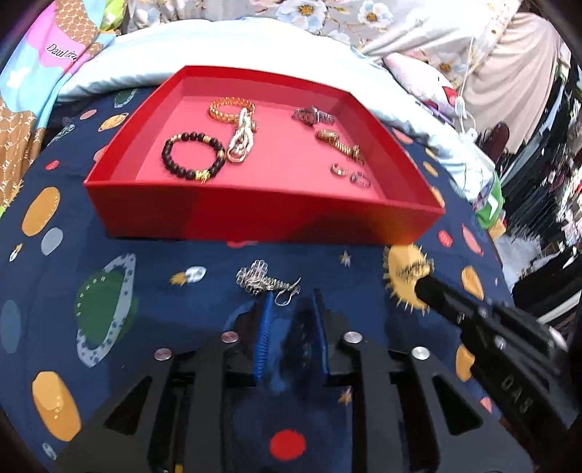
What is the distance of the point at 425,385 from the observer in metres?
0.049

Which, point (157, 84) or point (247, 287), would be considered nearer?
point (247, 287)

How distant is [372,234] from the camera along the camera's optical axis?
0.518 ft

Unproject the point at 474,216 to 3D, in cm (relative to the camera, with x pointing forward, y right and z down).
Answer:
(29.3, 31.9, -3.4)

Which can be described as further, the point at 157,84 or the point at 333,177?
the point at 157,84

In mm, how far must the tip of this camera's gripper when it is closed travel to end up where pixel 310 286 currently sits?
16

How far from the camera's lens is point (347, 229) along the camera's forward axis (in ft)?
0.478

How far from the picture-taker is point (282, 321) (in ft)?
0.402

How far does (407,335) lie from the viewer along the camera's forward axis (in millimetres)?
137

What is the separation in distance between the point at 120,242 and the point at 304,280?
0.125 meters

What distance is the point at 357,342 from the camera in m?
0.075

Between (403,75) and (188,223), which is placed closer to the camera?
(188,223)

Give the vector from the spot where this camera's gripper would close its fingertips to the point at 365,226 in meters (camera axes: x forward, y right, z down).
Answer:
(0.015, 0.050, -0.042)

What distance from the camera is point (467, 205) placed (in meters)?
0.306

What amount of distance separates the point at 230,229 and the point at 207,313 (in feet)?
0.164

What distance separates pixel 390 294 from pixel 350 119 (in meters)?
0.241

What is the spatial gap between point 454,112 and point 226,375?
1221 millimetres

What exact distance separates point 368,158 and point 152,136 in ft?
0.768

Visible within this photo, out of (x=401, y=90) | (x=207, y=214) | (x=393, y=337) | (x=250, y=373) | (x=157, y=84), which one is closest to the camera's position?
(x=250, y=373)

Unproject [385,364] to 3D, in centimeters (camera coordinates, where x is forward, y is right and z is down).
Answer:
(6.3, 3.3, 4.4)

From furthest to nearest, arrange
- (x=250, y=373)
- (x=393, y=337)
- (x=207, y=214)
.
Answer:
(x=393, y=337) > (x=207, y=214) > (x=250, y=373)

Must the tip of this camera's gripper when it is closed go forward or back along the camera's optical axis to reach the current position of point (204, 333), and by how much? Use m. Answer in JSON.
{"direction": "back", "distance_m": 0.025}

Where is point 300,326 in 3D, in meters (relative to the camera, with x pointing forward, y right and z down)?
(0.124, 0.006, 0.053)

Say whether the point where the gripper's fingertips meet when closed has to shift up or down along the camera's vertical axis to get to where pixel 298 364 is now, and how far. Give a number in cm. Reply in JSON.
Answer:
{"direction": "down", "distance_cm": 3.7}

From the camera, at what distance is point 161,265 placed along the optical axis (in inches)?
4.63

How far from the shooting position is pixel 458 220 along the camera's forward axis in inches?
10.11

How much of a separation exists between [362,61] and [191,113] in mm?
977
